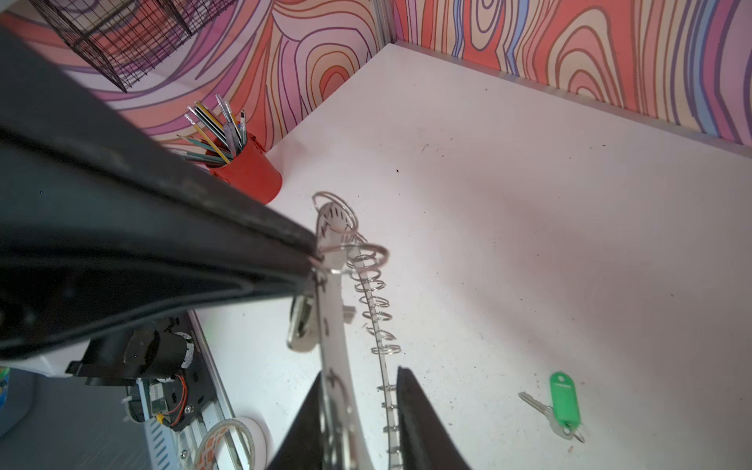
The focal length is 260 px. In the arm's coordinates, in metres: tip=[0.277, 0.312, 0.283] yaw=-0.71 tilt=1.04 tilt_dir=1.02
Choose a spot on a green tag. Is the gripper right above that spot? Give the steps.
Green tag: pixel (562, 384)
Going straight down, the gripper lands at: (423, 403)
Gap right in the image: about 0.153 m
Gap up in the image: about 0.017 m
Image right, in the arm's axes = (cos(yaw), sin(yaw)) = (cos(-0.71), sin(-0.71)) = (0.758, -0.652)
Image up, in the arm's axes = (-sin(yaw), cos(yaw)) = (0.652, 0.758)
Move = gap right * image right + gap up * image up = 0.153 * (0.758, -0.652) + 0.017 * (0.652, 0.758) = (0.127, -0.087) m
Target = tip + move = (0.277, 0.312) + (0.127, -0.087) = (0.404, 0.225) m
Distance to move = sqrt(0.127^2 + (-0.087)^2) = 0.154 m
Lined up (within 0.02 m)? 0.154 >= 0.02, so no
